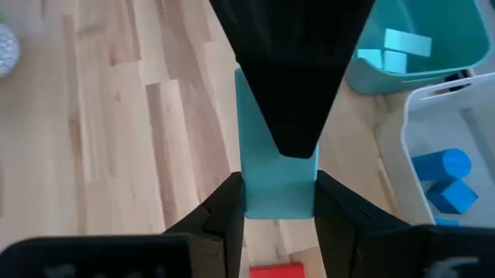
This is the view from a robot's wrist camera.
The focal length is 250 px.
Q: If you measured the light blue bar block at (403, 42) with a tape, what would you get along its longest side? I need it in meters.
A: Approx. 0.063 m.
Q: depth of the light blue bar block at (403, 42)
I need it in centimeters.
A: Approx. 33.6 cm.
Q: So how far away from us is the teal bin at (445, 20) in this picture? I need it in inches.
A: Approx. 13.6 in.
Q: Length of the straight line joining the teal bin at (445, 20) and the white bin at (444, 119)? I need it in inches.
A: Approx. 5.5 in.
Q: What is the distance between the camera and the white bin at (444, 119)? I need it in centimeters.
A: Approx. 33.7 cm.
